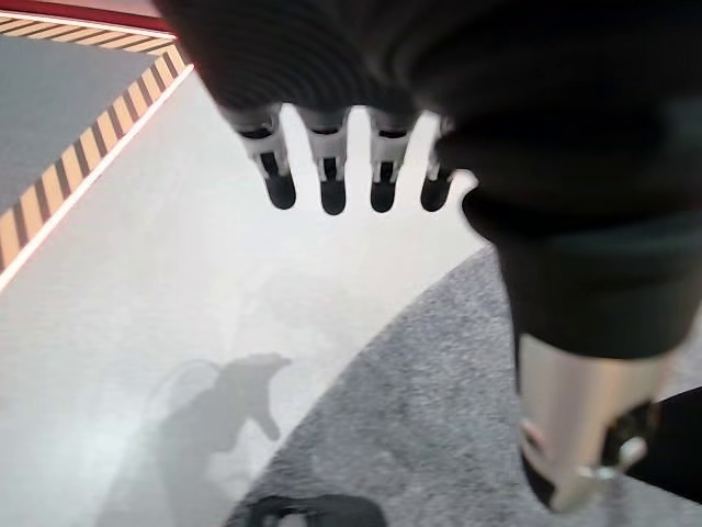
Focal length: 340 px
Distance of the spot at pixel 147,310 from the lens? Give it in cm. 63.7 cm
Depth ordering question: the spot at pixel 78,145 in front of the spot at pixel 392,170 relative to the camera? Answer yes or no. No
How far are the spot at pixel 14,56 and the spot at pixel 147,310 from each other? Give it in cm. 88.6 cm
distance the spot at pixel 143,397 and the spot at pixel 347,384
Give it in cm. 33.5 cm
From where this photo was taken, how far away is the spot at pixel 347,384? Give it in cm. 61.5 cm
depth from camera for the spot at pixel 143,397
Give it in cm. 56.9 cm
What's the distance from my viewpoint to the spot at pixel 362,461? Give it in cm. 56.2 cm
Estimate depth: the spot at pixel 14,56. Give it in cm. 90.7 cm
